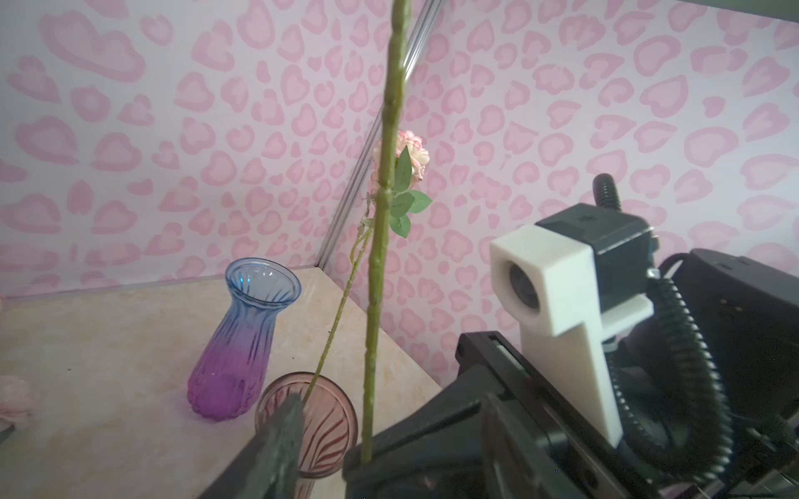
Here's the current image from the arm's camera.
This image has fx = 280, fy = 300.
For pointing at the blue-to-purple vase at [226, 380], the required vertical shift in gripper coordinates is down.
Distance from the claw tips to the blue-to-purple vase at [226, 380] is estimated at 0.396 metres.
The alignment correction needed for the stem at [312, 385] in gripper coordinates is 0.078 metres to the left and 0.163 metres down.
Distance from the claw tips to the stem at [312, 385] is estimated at 0.230 metres.
